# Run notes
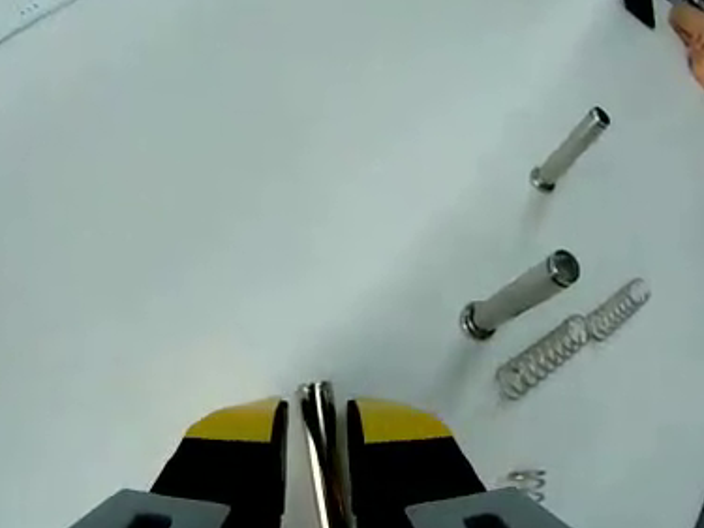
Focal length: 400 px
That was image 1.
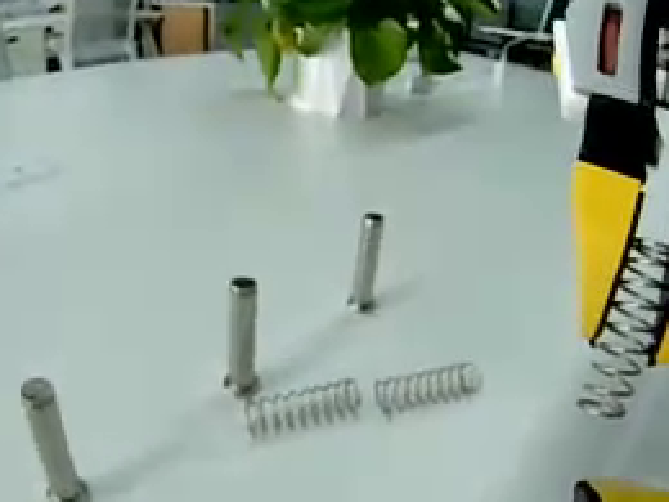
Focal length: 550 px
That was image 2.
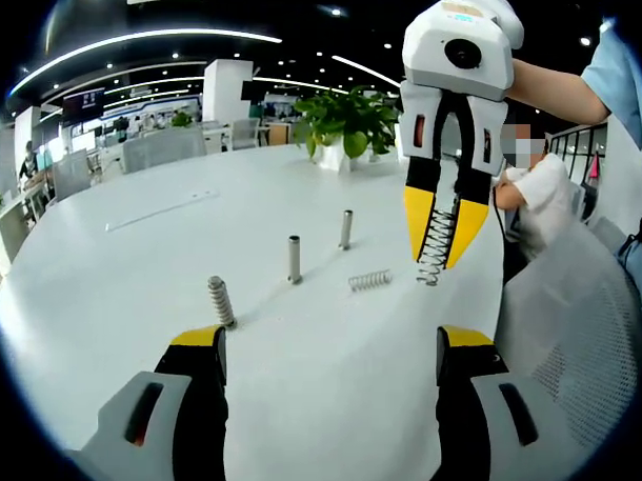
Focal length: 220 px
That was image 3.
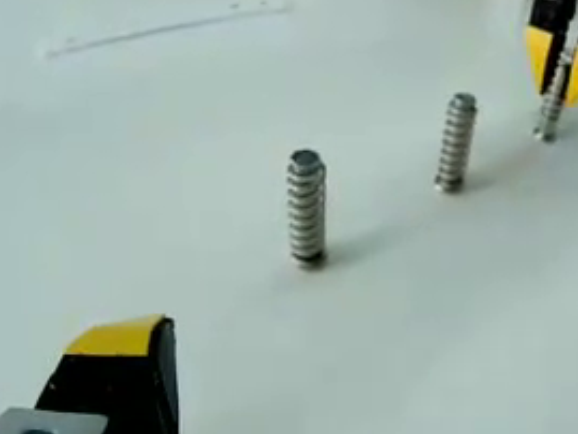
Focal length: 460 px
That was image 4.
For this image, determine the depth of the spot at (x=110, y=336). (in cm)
10.2 cm
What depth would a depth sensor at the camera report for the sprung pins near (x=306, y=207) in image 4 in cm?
18.8 cm
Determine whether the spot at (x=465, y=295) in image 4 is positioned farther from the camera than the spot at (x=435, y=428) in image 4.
yes
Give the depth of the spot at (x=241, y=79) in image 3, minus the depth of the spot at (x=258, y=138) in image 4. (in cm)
376.6 cm
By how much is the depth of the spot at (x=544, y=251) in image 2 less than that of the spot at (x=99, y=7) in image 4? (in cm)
10.9 cm
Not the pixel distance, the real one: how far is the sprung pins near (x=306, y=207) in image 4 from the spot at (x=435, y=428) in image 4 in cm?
10.1 cm
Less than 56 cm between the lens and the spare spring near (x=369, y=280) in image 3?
yes
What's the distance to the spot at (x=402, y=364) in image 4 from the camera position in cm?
17.1 cm
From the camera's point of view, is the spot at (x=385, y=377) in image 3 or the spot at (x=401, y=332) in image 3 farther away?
the spot at (x=401, y=332) in image 3
